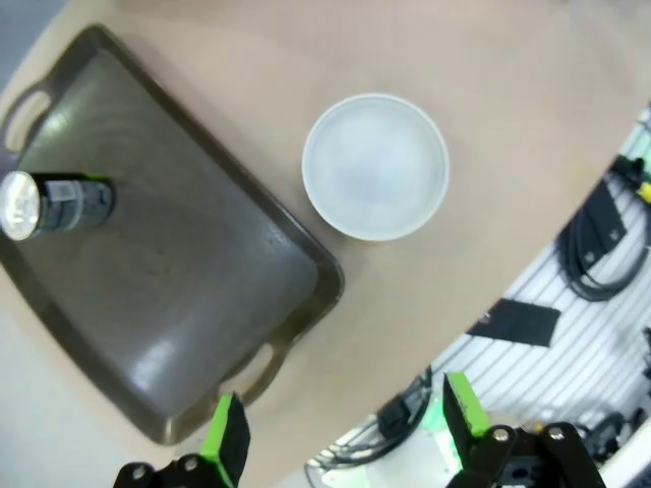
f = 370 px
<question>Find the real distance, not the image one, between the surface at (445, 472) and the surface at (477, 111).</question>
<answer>45.1 cm.</answer>
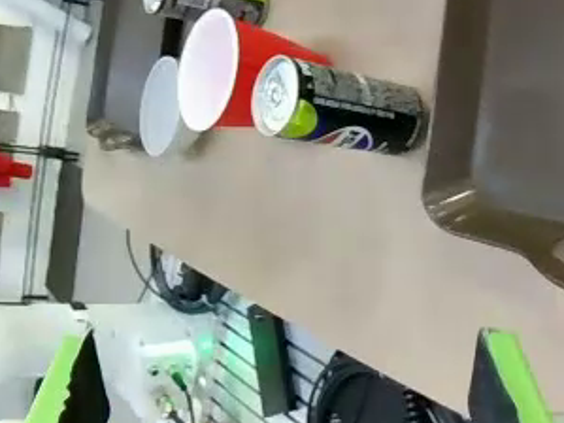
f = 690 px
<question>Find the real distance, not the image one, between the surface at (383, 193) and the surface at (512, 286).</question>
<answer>13.9 cm.</answer>
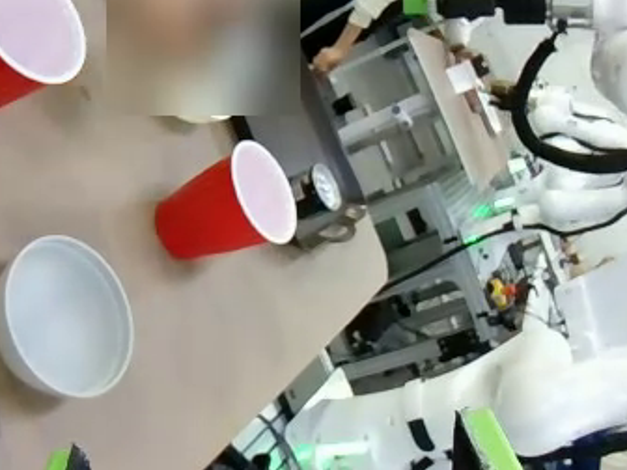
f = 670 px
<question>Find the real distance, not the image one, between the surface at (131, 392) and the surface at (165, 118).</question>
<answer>29.1 cm.</answer>
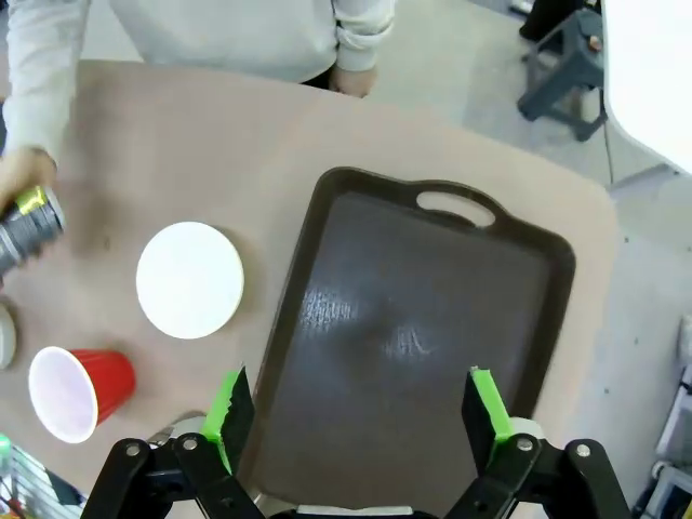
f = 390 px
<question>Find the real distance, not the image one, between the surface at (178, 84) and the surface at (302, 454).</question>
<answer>43.3 cm.</answer>
